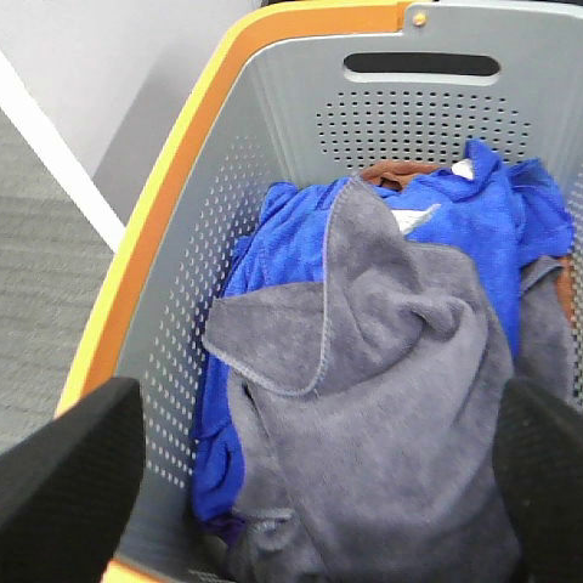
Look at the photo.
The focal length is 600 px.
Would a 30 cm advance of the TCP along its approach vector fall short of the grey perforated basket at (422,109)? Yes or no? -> Yes.
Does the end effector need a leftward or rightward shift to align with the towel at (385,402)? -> My answer: right.
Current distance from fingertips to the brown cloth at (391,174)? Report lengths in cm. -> Roughly 42 cm.
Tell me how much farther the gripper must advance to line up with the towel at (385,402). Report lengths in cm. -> Close to 19 cm.
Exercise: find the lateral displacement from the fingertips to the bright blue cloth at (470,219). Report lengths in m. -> Looks like 0.12 m to the right.
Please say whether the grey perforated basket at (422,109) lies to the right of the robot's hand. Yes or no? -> Yes.
